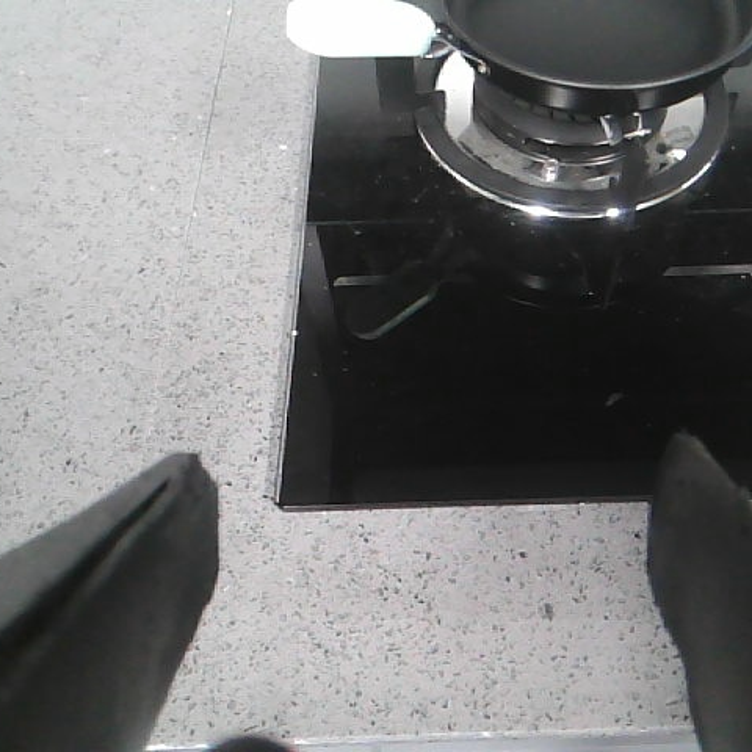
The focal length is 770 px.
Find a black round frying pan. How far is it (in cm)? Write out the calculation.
Location: (580, 55)
Endpoints: (467, 57), (746, 57)
Span in the image = 746 − 467 = 279 px
True span ≈ 12.3 cm
Distance = focal length × true span / span in the image = 770 × 12.3 / 279 = 33.9 cm
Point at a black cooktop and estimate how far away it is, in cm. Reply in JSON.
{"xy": [495, 353], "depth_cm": 36.2}
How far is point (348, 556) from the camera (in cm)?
31.0
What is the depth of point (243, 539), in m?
0.315
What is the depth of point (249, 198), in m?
0.418
